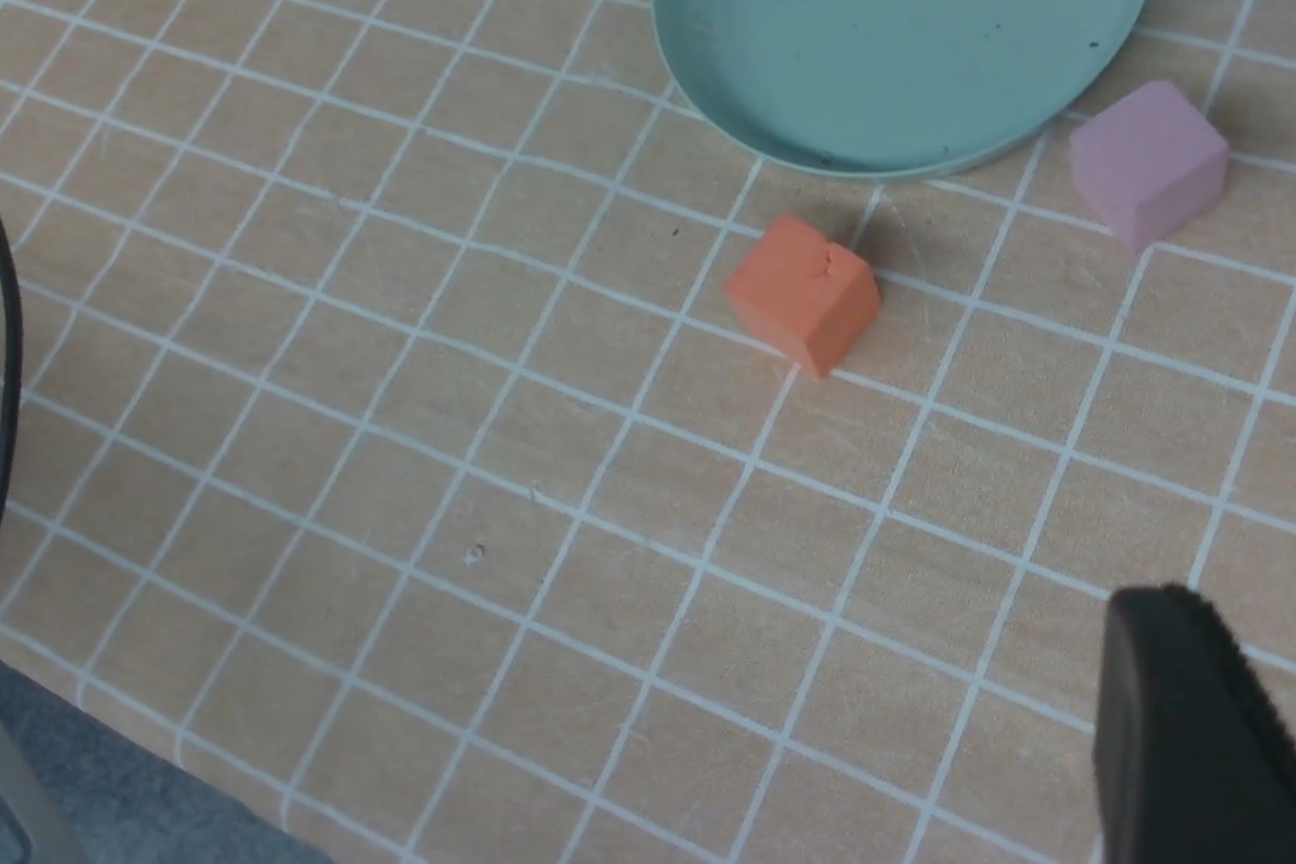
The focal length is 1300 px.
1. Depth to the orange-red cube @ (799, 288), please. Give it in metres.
Approx. 0.428 m
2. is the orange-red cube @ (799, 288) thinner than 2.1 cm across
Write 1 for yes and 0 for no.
0
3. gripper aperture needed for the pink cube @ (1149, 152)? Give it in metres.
Approx. 0.044 m
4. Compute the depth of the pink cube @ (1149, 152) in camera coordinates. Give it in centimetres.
Approx. 41.6 cm
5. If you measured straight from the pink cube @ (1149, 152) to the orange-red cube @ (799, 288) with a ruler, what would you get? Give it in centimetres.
Approx. 12.0 cm
